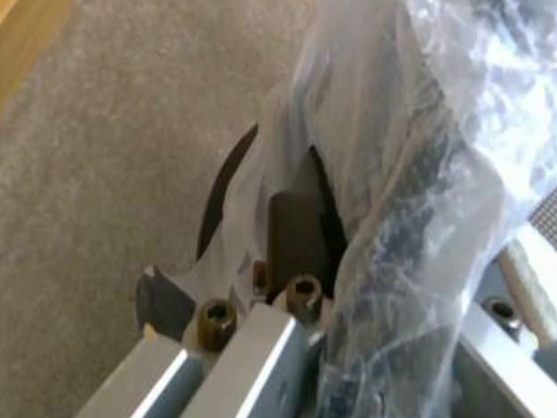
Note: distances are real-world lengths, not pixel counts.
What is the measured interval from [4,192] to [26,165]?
0.069 ft

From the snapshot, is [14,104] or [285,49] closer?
[14,104]

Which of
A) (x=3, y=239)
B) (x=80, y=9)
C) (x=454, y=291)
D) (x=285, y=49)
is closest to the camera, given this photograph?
(x=454, y=291)

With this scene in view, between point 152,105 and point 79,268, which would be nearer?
point 79,268

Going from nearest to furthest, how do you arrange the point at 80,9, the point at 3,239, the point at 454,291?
1. the point at 454,291
2. the point at 3,239
3. the point at 80,9

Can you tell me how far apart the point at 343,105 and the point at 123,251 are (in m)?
0.28

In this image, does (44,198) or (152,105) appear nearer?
(44,198)

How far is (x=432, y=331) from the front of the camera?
3.44 inches

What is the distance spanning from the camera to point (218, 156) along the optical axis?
402mm

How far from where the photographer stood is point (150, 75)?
15.20 inches

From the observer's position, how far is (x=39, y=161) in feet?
1.12

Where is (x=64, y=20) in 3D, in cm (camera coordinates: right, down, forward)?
(-17.9, -11.9, 36.2)

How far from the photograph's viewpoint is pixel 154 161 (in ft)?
1.23

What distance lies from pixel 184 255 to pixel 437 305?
0.31 metres

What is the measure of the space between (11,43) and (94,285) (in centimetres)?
14.4

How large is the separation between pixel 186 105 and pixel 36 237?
0.15 m

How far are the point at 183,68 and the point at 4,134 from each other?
0.489ft

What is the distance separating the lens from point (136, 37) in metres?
0.39

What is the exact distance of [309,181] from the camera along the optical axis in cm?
13.7

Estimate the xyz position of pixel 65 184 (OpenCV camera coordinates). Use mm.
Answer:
(-168, -15, 346)

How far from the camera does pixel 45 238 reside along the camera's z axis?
0.34 meters

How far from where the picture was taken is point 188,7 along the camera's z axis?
41.3 cm

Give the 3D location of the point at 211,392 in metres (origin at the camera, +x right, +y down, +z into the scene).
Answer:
(-0.012, 0.025, 0.081)
